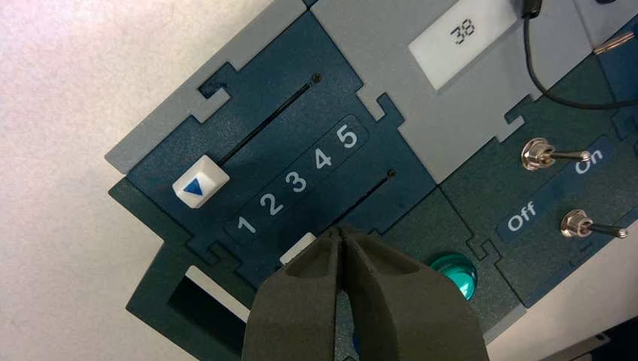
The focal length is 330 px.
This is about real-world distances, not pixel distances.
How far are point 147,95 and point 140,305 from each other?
4.97 inches

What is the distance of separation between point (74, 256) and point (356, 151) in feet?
0.686

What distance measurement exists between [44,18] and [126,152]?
0.123 metres

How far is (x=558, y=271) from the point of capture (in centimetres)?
19.3

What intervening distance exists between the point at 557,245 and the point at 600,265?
202mm

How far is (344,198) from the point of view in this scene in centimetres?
15.2

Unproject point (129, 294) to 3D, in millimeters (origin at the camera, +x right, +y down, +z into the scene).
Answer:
(-137, 82, 236)

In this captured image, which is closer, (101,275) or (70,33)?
(70,33)

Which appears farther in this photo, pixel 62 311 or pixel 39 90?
pixel 62 311

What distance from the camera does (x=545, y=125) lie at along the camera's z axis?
163 mm

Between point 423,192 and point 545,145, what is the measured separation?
0.220ft

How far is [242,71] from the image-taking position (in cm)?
12.8

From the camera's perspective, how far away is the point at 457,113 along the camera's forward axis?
151 mm

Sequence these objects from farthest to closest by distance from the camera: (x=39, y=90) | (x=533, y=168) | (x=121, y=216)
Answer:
(x=121, y=216)
(x=39, y=90)
(x=533, y=168)

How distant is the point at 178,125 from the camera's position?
5.06 inches

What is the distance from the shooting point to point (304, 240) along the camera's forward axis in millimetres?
153

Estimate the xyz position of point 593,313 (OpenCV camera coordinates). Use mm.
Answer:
(291, 139, 340)

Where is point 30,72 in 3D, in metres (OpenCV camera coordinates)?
(-0.166, -0.063, 0.187)

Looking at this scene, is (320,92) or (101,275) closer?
(320,92)

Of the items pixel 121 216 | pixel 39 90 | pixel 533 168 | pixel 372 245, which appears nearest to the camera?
pixel 372 245

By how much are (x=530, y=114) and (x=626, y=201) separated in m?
0.091

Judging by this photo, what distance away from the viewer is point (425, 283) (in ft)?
0.266

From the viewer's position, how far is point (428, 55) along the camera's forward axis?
14.2 cm
